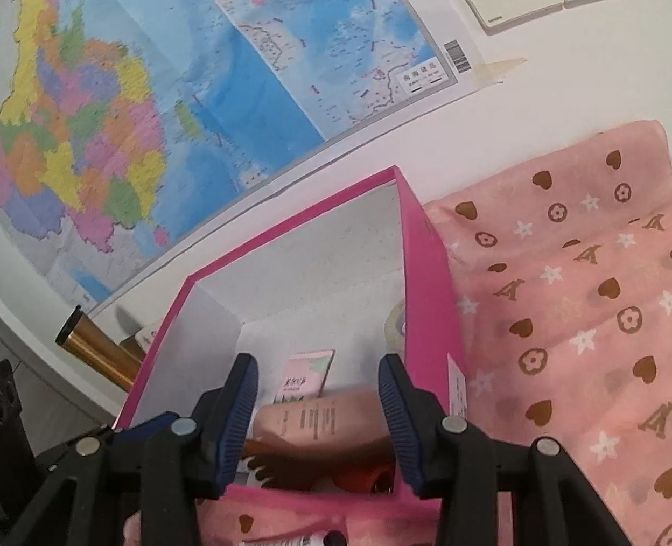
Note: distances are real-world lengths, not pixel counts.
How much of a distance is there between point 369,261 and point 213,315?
0.213 meters

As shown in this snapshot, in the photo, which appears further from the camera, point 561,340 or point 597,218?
point 597,218

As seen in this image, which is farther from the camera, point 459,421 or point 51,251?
point 51,251

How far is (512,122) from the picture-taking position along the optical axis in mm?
241

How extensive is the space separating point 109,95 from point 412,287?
38.1 centimetres

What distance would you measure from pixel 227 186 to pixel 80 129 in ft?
0.771

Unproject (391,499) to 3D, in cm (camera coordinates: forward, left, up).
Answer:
(9.7, -2.1, -8.1)

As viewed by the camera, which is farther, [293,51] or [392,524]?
[293,51]

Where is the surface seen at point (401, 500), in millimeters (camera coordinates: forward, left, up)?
(97, -25, -81)

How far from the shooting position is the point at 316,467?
20.8cm

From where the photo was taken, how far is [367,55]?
0.231 metres

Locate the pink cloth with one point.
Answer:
[599,345]

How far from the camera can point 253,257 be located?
13.84 inches

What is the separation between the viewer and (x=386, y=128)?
0.895 ft

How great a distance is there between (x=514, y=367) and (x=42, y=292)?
3.399ft

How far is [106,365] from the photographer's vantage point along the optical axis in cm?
47.6

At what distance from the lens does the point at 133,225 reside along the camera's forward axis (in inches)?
16.00

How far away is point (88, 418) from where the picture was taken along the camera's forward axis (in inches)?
42.51
